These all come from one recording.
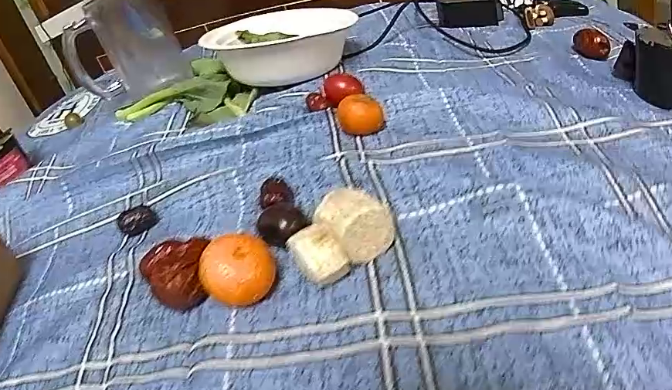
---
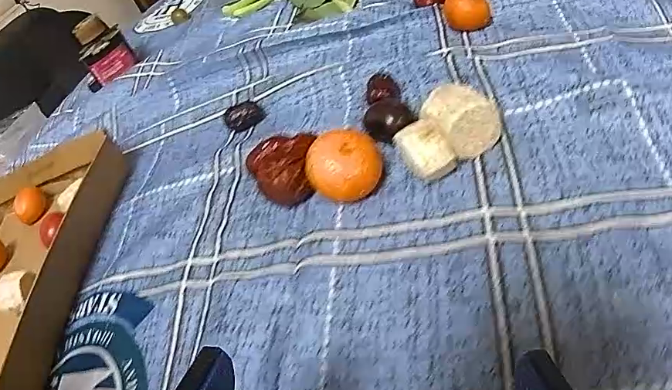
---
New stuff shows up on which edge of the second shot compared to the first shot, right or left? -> Left
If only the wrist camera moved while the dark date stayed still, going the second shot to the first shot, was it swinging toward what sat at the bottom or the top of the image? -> The top
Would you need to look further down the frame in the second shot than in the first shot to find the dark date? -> No
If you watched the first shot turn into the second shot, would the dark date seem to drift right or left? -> Right
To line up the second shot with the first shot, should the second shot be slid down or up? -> Down
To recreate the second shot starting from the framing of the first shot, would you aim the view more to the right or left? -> Left
